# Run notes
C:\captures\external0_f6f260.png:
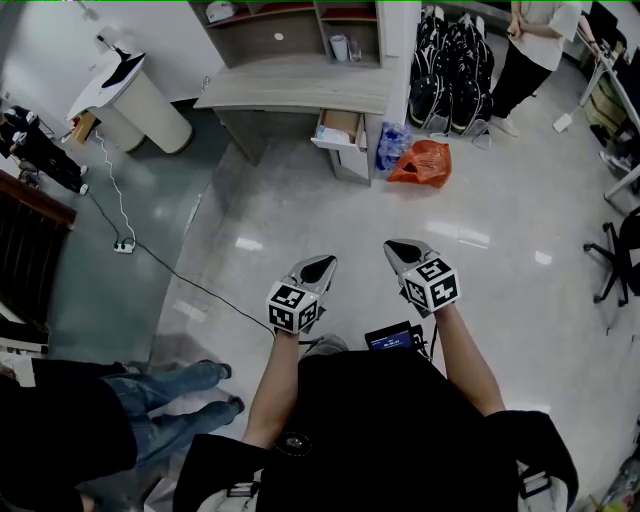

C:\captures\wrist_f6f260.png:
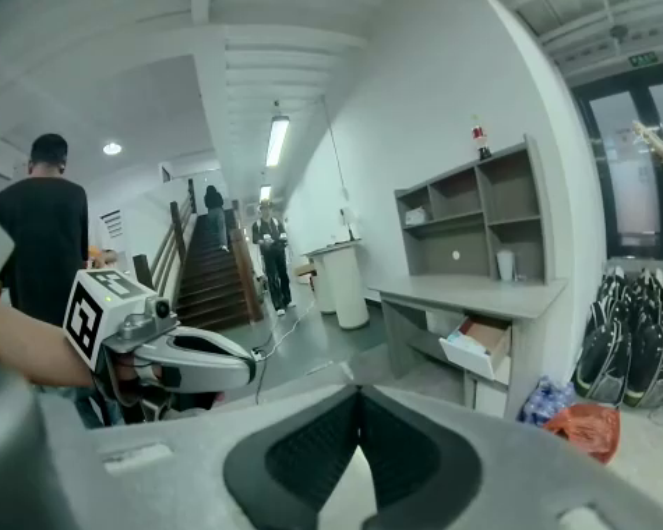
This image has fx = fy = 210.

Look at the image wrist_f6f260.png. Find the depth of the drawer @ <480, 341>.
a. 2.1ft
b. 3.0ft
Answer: a
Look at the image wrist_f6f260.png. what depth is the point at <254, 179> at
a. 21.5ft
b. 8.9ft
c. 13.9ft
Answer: c
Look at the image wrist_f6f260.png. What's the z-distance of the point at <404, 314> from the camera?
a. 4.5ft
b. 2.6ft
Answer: a
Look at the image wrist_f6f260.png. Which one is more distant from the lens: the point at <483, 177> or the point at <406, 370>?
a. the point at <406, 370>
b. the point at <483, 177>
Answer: a
